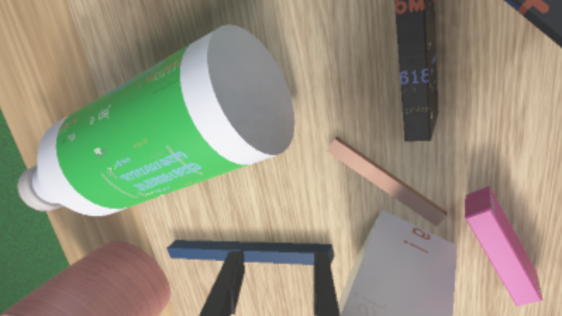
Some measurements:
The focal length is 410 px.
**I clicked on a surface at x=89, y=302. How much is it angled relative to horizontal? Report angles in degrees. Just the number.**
89

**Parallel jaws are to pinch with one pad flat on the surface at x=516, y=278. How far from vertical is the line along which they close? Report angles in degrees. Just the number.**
0

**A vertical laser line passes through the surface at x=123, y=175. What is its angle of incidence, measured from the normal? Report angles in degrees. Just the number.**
17

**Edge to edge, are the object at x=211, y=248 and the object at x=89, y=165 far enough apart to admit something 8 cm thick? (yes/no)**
No.

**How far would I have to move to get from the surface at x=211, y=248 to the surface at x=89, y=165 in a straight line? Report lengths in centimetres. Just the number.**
10

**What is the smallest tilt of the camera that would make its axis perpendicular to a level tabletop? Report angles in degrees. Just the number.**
34

